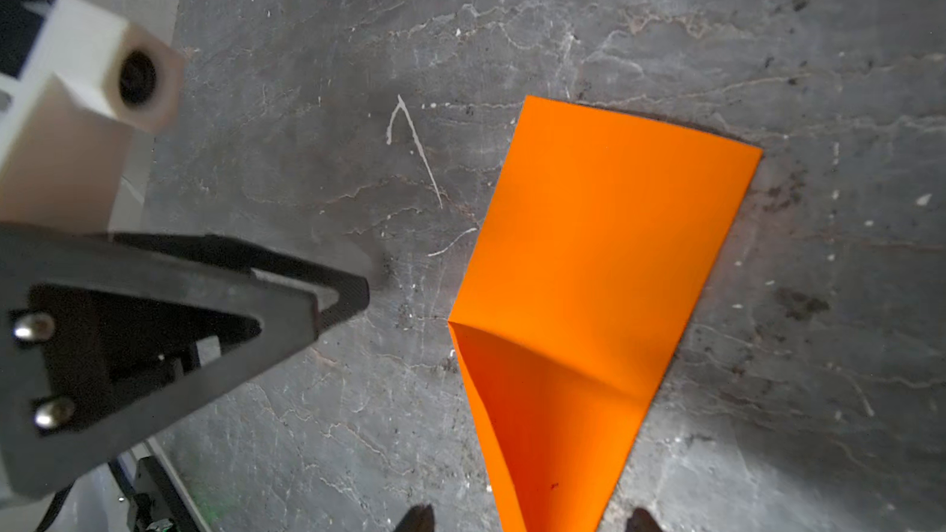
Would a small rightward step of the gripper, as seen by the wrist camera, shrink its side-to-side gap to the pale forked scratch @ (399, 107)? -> No.
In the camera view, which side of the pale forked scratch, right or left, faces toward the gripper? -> Right.
